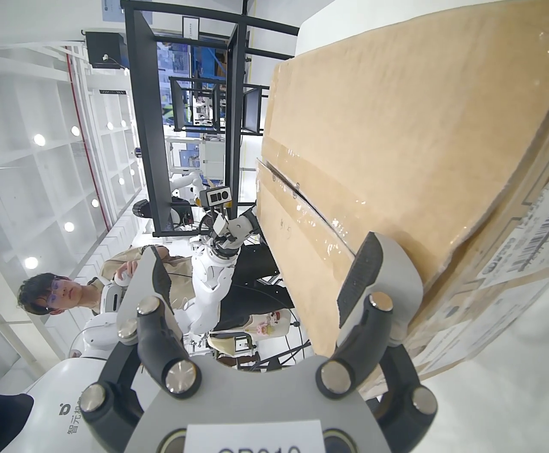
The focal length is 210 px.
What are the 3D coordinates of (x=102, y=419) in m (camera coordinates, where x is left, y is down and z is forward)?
(0.046, 0.054, 0.052)

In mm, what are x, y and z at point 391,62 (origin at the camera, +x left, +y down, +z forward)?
(-59, -78, 94)

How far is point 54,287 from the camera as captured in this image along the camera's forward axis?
33.56 inches

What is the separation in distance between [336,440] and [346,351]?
0.072 ft

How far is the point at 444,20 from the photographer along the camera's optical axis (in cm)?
7.4

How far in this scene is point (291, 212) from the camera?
0.212 meters

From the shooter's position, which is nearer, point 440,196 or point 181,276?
point 440,196

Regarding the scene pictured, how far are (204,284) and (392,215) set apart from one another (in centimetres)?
52.5

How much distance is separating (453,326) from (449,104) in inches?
4.31

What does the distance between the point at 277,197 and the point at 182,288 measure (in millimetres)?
840

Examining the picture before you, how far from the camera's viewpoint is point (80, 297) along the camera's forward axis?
3.027ft

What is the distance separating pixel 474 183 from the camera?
0.064m

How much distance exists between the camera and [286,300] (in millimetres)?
983

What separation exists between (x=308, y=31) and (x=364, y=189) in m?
0.608

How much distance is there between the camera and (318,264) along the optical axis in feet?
0.541

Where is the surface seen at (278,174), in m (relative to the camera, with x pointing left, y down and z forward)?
(-0.010, -0.055, 0.236)

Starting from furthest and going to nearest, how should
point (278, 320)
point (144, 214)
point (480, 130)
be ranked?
point (144, 214)
point (278, 320)
point (480, 130)

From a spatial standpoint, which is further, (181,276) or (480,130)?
(181,276)

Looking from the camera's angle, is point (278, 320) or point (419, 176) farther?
point (278, 320)

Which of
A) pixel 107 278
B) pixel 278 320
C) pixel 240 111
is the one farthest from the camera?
pixel 278 320

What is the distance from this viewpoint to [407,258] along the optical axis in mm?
82

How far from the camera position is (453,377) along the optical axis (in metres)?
0.210
